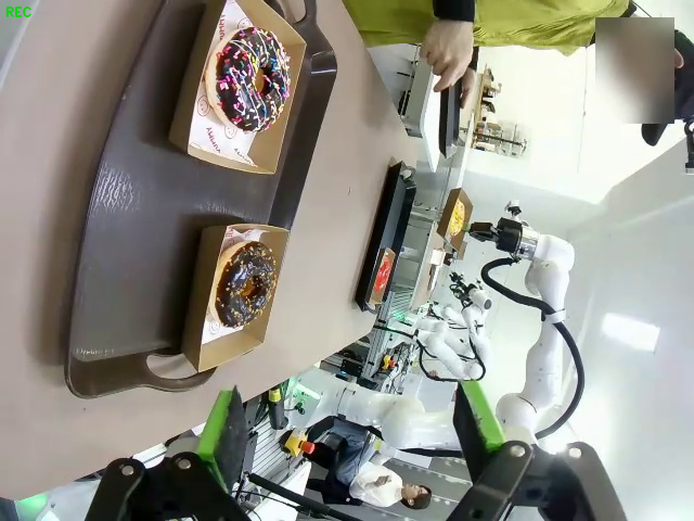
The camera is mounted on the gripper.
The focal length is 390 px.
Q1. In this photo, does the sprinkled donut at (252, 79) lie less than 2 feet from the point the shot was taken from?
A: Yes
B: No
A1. A

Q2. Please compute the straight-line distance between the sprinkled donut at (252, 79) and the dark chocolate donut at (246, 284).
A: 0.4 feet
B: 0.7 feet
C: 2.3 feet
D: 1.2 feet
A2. B

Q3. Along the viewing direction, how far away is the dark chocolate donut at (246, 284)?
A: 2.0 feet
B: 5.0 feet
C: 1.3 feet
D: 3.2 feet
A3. C

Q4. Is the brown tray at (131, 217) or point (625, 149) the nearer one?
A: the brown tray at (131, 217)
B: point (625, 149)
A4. A

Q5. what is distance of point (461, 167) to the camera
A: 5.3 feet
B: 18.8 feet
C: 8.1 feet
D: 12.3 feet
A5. D

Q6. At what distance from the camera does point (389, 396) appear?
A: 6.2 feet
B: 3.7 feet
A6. B

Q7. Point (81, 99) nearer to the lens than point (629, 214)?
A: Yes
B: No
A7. A

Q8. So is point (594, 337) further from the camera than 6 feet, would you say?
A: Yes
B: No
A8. A

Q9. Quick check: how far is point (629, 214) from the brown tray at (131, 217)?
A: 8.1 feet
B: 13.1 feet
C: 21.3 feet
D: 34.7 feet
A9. B

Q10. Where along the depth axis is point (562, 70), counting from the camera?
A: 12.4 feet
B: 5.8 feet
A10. A

